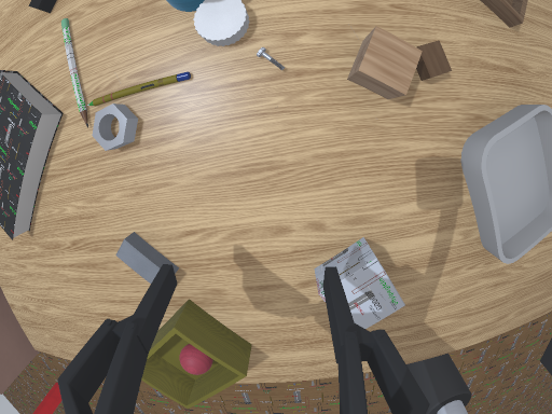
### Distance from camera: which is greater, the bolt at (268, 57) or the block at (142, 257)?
The block

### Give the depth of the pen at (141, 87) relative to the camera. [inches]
8.4 in

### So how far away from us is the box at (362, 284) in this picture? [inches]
8.5 in

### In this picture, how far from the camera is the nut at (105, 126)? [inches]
8.8 in

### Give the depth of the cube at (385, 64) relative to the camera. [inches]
6.8 in

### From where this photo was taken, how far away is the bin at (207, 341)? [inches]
10.0 in

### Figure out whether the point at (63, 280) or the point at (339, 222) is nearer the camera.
The point at (339, 222)

